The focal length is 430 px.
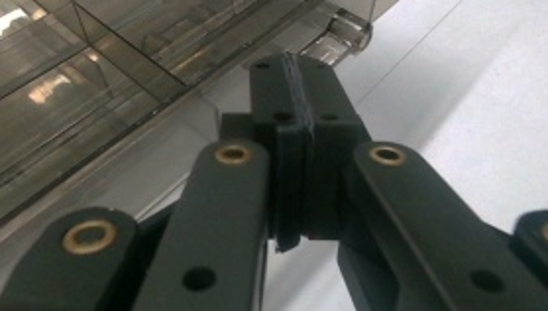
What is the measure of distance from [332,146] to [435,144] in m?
0.129

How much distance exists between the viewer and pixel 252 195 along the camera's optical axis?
6.9cm

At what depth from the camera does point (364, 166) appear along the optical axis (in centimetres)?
7.7

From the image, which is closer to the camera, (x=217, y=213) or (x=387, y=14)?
(x=217, y=213)

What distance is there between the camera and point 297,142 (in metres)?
0.085

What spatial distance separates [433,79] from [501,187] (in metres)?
0.068

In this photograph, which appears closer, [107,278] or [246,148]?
[107,278]

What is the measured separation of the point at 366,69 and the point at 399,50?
0.026 metres

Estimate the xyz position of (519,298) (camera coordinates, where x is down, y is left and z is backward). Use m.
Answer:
(0.017, -0.029, -0.053)

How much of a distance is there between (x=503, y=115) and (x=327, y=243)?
4.40 inches

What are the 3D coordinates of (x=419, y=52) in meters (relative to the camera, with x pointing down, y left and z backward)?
(-0.058, -0.081, -0.238)

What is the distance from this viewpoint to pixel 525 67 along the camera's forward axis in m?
0.229

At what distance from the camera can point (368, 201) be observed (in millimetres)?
74

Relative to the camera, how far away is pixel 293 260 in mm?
168

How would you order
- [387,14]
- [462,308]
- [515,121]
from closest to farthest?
[462,308]
[515,121]
[387,14]

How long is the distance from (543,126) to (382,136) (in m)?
0.076

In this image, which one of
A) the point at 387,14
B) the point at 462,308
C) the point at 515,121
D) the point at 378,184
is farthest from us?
the point at 387,14

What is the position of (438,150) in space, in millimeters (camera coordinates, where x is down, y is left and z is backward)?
(-3, -75, -197)

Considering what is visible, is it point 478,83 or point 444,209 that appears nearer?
point 444,209

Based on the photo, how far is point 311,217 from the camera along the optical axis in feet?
0.300

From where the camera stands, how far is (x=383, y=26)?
0.826 feet

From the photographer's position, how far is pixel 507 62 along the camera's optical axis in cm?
23.2
